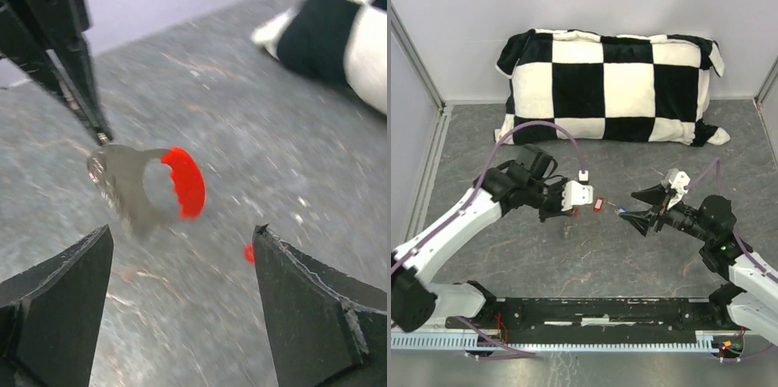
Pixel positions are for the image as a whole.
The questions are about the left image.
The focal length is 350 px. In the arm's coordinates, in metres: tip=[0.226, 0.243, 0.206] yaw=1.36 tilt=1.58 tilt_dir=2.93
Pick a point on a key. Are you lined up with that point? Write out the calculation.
Key: at (119, 190)
Spot straight below the gripper: (209, 360)
Offset right in the image ≈ -0.050 m
Offset up in the image ≈ 0.073 m
Image right, in the arm's axes = (cos(yaw), sin(yaw)) = (cos(1.36), sin(1.36)) = (0.209, 0.978)
Image up, in the arm's axes = (-sin(yaw), cos(yaw)) = (-0.978, 0.209)
Move = offset right · image right + offset up · image up = -0.050 · (0.209, 0.978) + 0.073 · (-0.978, 0.209) = (-0.082, -0.034) m
Target = tip + move = (0.226, 0.243) + (-0.082, -0.034) = (0.144, 0.209) m
Distance to move = √((-0.082)² + (-0.034)²) = 0.089 m
Lined up (within 0.02 m)? 0.089 ≥ 0.02, so no
